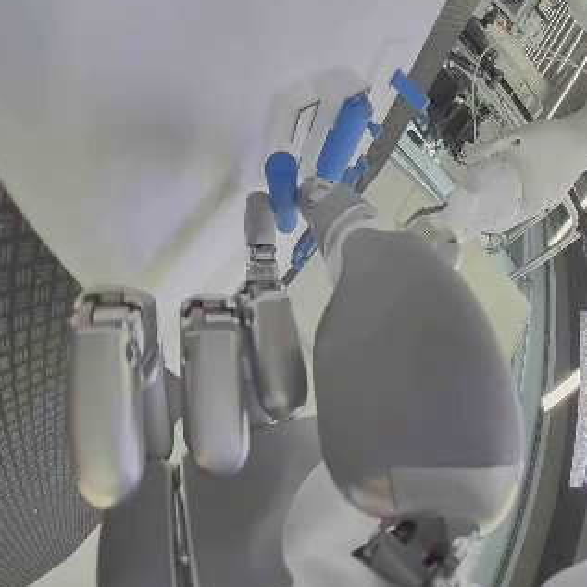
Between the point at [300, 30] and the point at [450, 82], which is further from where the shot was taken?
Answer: the point at [450, 82]
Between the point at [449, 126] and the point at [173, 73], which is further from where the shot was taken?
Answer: the point at [449, 126]
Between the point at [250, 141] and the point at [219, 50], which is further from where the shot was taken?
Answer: the point at [250, 141]
